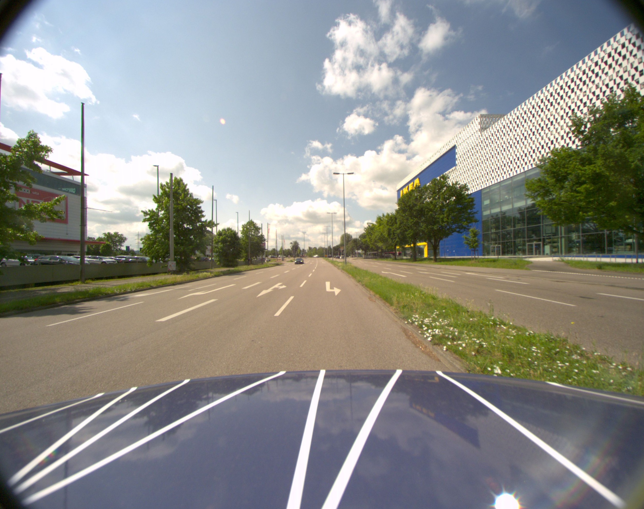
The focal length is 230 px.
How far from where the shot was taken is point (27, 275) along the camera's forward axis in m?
16.0

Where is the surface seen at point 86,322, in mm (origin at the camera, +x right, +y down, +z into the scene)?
(-6750, 1866, 6448)

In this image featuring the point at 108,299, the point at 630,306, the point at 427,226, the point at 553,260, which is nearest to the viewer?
the point at 630,306

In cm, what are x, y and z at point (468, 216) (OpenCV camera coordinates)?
(2346, -650, 3663)

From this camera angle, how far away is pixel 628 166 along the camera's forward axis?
14684 millimetres

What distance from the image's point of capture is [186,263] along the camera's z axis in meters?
25.8

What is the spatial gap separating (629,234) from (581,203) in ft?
18.2

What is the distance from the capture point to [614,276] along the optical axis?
1481 cm

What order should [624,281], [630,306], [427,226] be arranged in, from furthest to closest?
[427,226] → [624,281] → [630,306]

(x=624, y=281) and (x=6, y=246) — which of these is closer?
(x=6, y=246)

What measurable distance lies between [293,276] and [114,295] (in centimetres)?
1147

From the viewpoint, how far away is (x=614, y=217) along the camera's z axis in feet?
61.9

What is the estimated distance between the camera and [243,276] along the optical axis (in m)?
20.8

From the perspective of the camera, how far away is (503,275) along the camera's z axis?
18.2 metres

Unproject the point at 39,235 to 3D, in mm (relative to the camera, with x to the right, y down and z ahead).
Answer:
(-16274, -1201, 12949)

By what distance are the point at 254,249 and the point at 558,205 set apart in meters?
47.0

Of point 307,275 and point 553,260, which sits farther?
point 553,260

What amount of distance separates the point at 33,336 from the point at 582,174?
28767 mm

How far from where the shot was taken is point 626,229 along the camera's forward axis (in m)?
18.2

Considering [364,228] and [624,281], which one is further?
[364,228]

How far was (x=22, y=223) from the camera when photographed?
1066 cm

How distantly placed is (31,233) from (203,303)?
1055cm

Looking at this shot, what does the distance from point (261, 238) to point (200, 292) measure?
39547 mm
